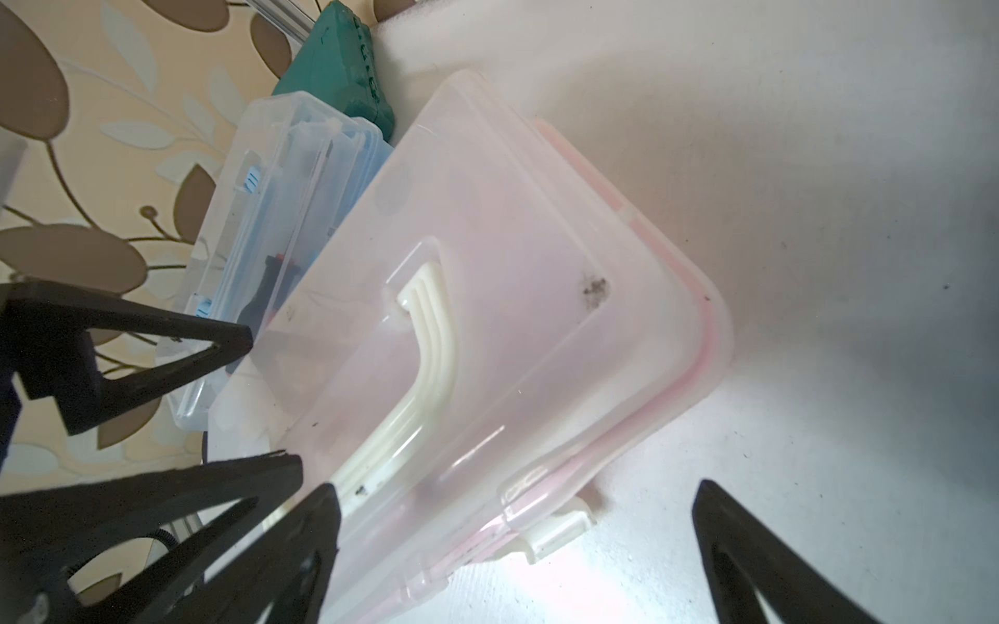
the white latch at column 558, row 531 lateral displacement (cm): 3.1 to the right
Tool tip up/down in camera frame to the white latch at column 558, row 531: down
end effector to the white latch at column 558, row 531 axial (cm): 6.5
